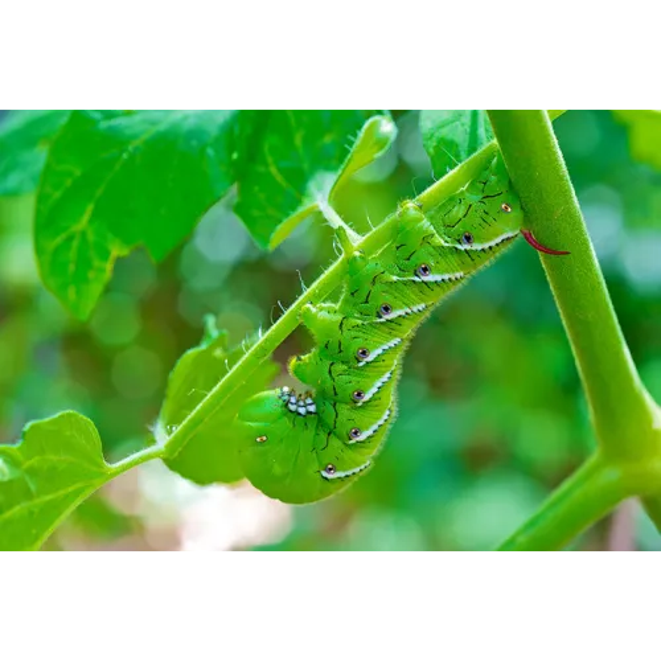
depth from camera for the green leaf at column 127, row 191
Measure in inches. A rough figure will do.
about 10in

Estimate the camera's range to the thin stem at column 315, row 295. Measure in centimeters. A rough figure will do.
about 21cm

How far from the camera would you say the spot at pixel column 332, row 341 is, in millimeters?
about 251mm

